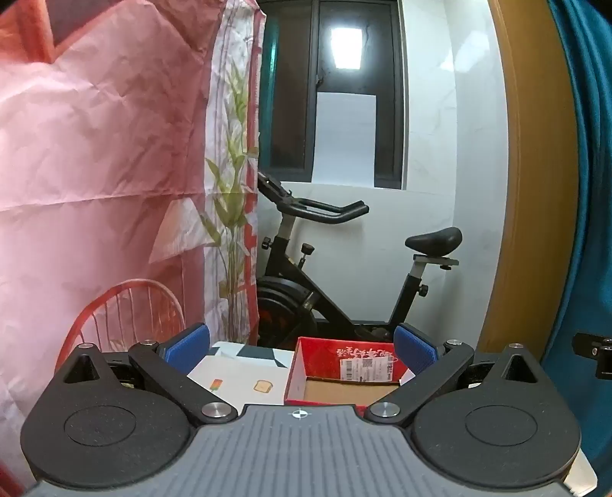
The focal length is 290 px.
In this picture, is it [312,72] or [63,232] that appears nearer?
[63,232]

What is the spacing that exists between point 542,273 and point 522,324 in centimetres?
19.4

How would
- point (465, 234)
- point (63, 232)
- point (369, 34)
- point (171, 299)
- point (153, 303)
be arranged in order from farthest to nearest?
point (369, 34)
point (465, 234)
point (171, 299)
point (153, 303)
point (63, 232)

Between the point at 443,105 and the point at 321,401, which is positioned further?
the point at 443,105

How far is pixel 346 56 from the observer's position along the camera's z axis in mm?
1345

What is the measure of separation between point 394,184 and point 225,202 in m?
0.966

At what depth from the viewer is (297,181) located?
1.524m

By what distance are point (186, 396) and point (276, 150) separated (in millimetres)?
1648

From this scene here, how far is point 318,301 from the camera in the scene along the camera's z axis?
4.031 feet

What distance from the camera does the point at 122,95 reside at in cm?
33.4

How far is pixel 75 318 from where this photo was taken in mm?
300

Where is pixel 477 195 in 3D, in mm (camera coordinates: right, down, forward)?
(736, -261, 1011)

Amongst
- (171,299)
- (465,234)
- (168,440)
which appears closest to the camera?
(168,440)

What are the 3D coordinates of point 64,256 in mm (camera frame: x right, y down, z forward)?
(-311, -2, 280)

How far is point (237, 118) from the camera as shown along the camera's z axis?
2.609 feet

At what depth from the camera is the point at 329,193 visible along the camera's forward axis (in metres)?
1.399

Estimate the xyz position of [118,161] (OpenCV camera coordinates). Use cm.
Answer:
(-28.7, -15.1, 36.5)

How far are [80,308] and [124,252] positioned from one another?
128mm

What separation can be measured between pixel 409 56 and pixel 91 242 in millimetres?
1576

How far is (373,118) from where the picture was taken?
4.609 ft

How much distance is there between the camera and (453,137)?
1208 millimetres

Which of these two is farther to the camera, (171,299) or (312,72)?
(312,72)

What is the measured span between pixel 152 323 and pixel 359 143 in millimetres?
1352
